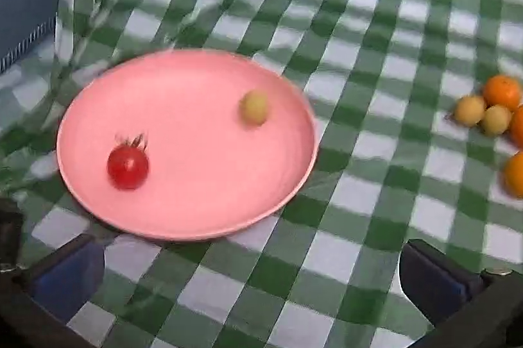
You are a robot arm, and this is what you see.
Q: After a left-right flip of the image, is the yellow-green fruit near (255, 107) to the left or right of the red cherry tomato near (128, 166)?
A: Left.
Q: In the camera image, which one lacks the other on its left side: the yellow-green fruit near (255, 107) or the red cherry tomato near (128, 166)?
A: The red cherry tomato.
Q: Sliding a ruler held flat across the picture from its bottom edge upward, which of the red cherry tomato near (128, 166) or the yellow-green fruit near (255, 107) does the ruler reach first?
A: The red cherry tomato.
